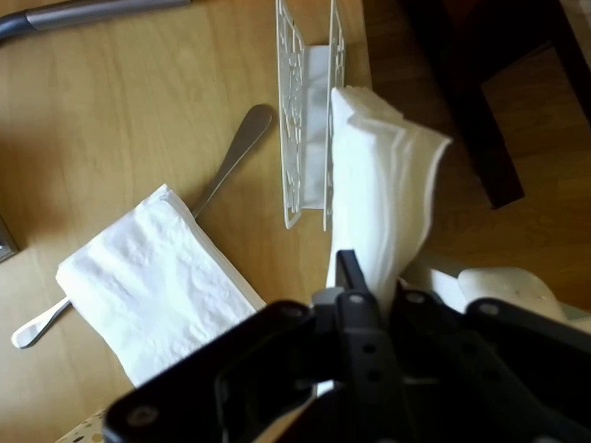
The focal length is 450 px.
Find the distance between the spot at (46, 287) and the spot at (13, 76).
A. 22.8 centimetres
B. 12.9 centimetres
A. 22.8 centimetres
Find the distance between the spot at (32, 188) and the spot at (175, 66).
A. 20.7 centimetres
B. 31.7 centimetres
A. 20.7 centimetres
Find the distance between the spot at (559, 298) and the spot at (236, 283).
A. 841.6 centimetres
B. 421.1 centimetres
C. 105.4 centimetres
D. 210.7 centimetres
C. 105.4 centimetres
Looking at this photo, what's the depth of the spot at (46, 287)?
A. 94.6 centimetres
B. 345.9 centimetres
C. 49.5 centimetres
D. 180.9 centimetres
C. 49.5 centimetres
What's the camera depth reading for the spot at (32, 188)?
A. 22.1 centimetres
B. 228.7 centimetres
C. 105.0 centimetres
D. 48.2 centimetres
D. 48.2 centimetres
